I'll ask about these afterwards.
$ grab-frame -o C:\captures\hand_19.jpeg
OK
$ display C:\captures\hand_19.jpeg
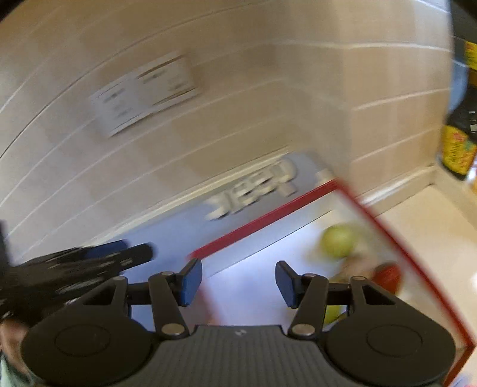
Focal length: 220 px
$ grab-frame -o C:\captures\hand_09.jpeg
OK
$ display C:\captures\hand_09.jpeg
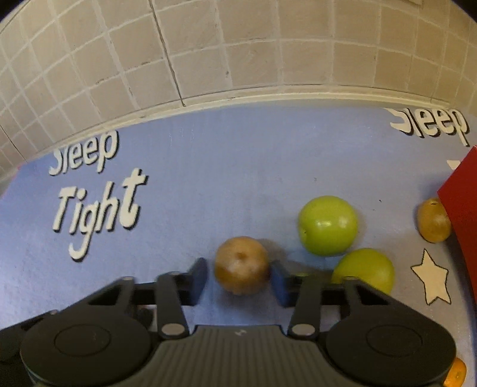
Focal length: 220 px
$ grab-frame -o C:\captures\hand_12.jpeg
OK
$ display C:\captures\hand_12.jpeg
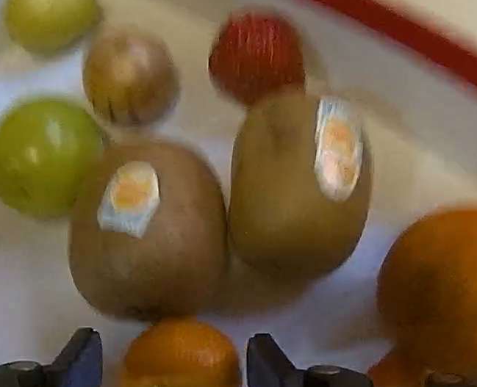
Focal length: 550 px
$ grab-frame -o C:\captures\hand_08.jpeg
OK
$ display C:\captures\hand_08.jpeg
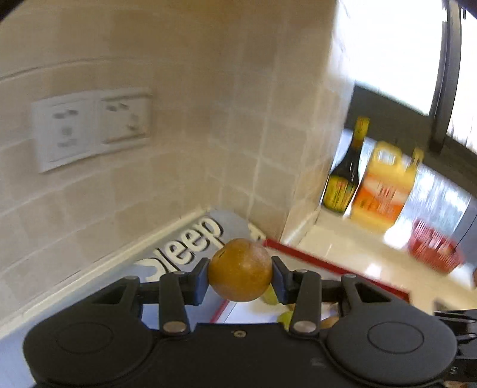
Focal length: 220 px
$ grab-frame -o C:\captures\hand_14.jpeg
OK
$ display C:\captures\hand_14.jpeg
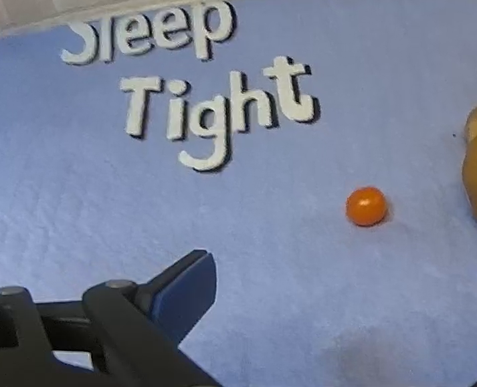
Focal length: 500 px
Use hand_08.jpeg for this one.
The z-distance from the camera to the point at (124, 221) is 0.33 metres.
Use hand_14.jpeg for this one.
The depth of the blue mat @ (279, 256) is 0.27 metres.
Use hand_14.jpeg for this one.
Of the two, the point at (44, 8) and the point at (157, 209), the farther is the point at (44, 8).
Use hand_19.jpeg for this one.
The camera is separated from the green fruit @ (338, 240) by 0.24 metres.
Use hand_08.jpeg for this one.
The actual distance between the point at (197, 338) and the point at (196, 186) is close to 0.41 metres.
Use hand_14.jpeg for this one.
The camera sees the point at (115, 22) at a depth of 0.47 metres.
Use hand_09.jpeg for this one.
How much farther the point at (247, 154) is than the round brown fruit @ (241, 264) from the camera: 0.11 metres.
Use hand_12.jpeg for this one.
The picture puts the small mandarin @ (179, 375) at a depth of 0.13 metres.
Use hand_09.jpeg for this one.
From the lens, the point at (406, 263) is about 0.15 metres away.
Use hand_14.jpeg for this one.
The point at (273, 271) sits 0.27 metres from the camera.
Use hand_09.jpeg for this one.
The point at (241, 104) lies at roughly 0.29 metres from the camera.
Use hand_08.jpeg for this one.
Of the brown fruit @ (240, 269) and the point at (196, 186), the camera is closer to the brown fruit @ (240, 269).
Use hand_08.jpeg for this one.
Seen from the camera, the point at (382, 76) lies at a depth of 0.46 metres.
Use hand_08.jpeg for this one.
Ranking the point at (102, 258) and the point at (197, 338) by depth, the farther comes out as the point at (102, 258).
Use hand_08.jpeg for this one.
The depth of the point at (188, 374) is 0.04 metres.
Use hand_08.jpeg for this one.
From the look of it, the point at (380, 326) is 0.05 metres from the camera.
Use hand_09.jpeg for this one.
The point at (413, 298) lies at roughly 0.14 metres from the camera.
